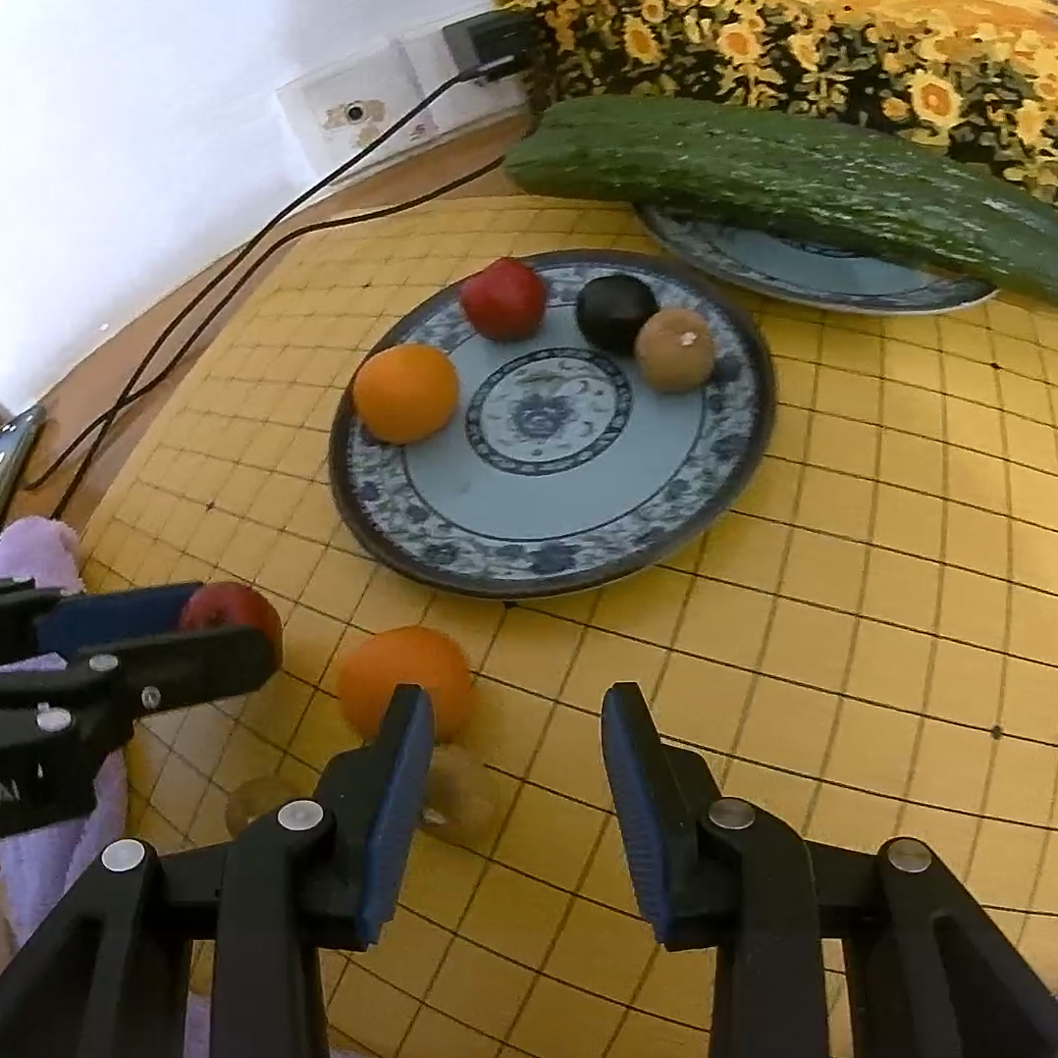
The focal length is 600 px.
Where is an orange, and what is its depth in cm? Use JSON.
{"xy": [407, 389], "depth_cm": 18.3}
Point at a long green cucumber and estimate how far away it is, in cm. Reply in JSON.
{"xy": [843, 185], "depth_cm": 15.7}
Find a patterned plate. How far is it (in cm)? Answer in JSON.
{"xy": [559, 477], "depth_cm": 18.2}
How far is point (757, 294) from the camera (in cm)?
20.7
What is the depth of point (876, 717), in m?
0.128
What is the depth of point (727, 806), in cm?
7.7
